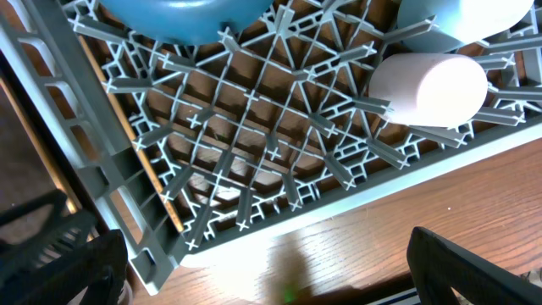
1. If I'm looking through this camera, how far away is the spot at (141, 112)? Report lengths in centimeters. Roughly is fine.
31 centimeters
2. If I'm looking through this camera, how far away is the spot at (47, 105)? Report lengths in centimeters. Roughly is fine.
22 centimeters
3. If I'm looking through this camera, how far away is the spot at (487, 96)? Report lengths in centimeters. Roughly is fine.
31 centimeters
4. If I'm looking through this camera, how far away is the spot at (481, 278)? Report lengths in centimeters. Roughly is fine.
6 centimeters
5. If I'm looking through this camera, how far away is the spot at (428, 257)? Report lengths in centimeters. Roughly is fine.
8 centimeters
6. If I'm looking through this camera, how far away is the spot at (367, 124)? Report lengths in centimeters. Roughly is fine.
32 centimeters
